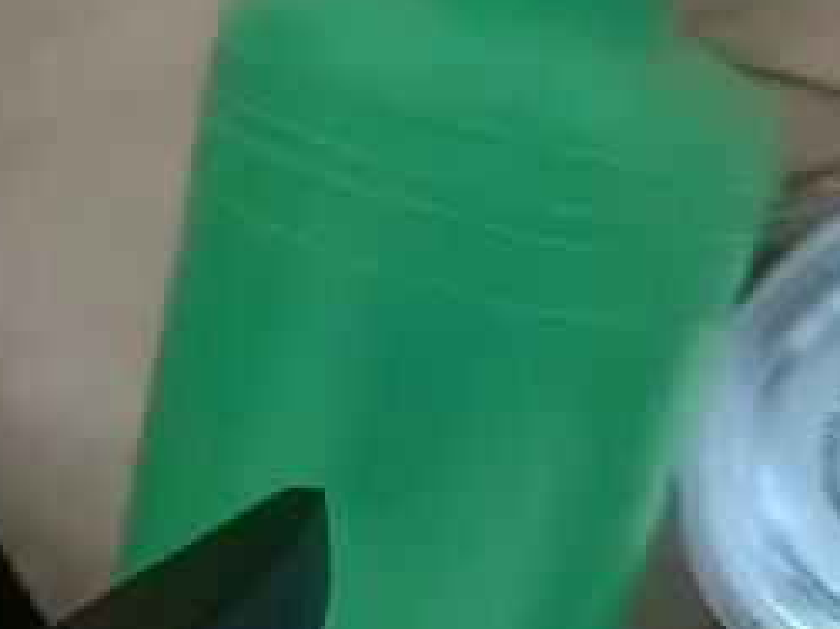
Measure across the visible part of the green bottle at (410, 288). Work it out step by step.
True size ≈ 6.4 cm
Opposite edges: (183, 243), (702, 346)
Size in the image = √((702 - 183)² + (346 - 243)²) = 529 px
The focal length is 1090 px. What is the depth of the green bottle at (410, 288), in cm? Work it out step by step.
Depth = focal length · true size / size in the image = 1090 · 6.4 / 529 = 13.2 cm
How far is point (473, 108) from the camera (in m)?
0.114
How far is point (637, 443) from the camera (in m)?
0.132
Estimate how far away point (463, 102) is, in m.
0.114
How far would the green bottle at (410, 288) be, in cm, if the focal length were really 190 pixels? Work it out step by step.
Depth = focal length · true size / size in the image = 190 · 6.4 / 529 = 2.3 cm
